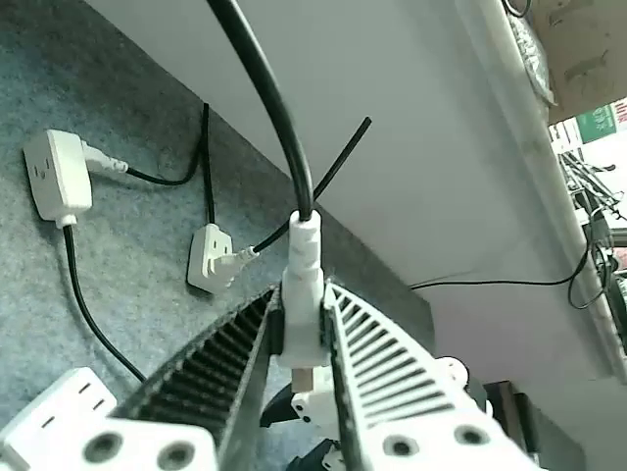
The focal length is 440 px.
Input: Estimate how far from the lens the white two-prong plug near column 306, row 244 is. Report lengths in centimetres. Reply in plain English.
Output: The distance between the lens and the white two-prong plug near column 306, row 244 is 11.1cm.
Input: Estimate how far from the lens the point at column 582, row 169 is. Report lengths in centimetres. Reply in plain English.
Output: The distance between the lens and the point at column 582, row 169 is 61.3cm.
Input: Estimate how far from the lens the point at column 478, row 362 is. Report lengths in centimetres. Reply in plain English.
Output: The distance between the lens and the point at column 478, row 362 is 99.5cm.
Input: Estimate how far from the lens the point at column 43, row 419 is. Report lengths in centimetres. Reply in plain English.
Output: The distance between the lens and the point at column 43, row 419 is 21.2cm.
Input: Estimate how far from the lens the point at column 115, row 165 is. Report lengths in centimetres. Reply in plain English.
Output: The distance between the lens and the point at column 115, row 165 is 30.5cm.
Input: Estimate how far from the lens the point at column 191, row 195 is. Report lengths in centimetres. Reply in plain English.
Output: The distance between the lens and the point at column 191, row 195 is 39.5cm.
